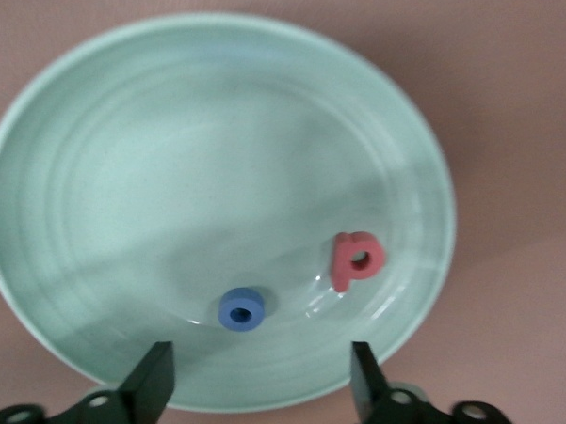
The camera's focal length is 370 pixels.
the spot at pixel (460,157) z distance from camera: 0.17 m.
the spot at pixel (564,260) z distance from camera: 0.20 m.
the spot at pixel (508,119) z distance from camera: 0.17 m.
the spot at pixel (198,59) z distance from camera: 0.14 m.
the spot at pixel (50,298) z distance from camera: 0.17 m.
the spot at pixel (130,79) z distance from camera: 0.14 m.
